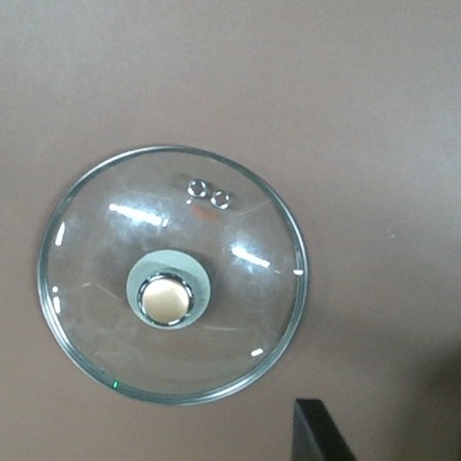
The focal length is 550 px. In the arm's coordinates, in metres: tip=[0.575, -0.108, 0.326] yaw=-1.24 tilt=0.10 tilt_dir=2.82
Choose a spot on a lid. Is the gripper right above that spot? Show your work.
Lid: pixel (172, 262)
Where the gripper would land: (178, 227)
Error right in the image ≈ -0.003 m
Error up in the image ≈ -0.025 m
Image right, in the arm's axes = (cos(yaw), sin(yaw)) = (cos(-1.24), sin(-1.24)) = (0.325, -0.946)
Image up, in the arm's axes = (-sin(yaw), cos(yaw)) = (0.946, 0.325)
Move = error right · image right + error up · image up = -0.003 · (0.325, -0.946) + (-0.025) · (0.946, 0.325) = (-0.025, -0.005) m
Goal = tip + move = (0.575, -0.108) + (-0.025, -0.005) = (0.550, -0.113) m
Distance to move = √((-0.025)² + (-0.005)²) = 0.025 m
Lined up (within 0.02 m)? 0.025 ≥ 0.02, so no
